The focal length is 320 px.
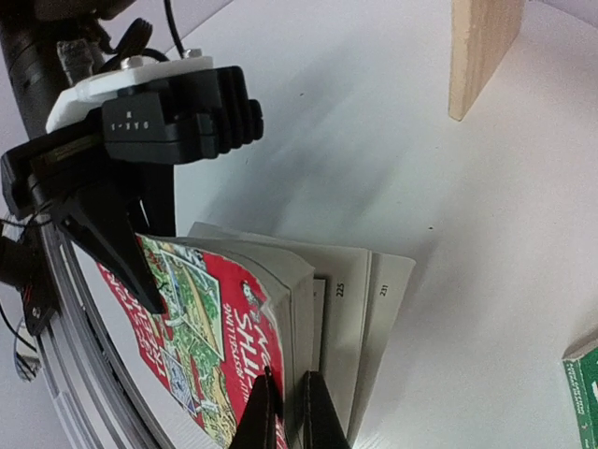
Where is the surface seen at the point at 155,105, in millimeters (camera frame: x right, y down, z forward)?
(-38, -33, 78)

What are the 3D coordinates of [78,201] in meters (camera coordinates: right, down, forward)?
(-0.092, -0.010, 0.117)

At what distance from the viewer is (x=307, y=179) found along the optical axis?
0.939 feet

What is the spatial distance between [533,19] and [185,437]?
621mm

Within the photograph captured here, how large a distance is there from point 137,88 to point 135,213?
0.359 feet

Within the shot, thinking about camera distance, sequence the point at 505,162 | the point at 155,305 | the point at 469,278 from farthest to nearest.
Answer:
the point at 505,162 → the point at 469,278 → the point at 155,305

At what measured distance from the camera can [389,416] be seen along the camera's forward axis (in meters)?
0.19

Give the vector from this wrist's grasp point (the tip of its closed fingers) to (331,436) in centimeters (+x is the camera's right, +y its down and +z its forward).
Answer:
(0.9, -0.5, -3.2)

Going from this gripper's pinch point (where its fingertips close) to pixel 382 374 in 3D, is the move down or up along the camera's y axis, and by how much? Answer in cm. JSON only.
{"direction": "down", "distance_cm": 5.1}

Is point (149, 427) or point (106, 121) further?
point (149, 427)

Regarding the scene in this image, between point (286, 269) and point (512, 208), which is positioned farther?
point (512, 208)

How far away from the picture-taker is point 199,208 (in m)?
0.31

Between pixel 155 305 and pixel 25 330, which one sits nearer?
pixel 155 305

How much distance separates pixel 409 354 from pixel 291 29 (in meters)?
0.43

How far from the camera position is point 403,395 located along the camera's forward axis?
0.19 meters

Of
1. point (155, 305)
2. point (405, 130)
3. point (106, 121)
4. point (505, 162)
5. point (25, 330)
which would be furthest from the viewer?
point (25, 330)

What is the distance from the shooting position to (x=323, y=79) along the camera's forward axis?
0.34m

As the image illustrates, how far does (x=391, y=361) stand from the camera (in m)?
0.20

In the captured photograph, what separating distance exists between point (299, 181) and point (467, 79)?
6.86 inches

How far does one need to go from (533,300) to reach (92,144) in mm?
287

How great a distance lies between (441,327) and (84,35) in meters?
0.29

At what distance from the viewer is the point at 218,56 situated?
432 mm

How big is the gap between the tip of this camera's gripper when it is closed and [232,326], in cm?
2.9

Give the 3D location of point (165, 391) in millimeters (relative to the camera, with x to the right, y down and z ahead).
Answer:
(-112, 147, 244)

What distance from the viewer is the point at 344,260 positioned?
12.1 cm

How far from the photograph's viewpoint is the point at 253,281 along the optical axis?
0.309 ft

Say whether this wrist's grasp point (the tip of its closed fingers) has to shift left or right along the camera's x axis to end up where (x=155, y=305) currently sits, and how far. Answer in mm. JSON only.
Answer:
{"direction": "left", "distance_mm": 70}
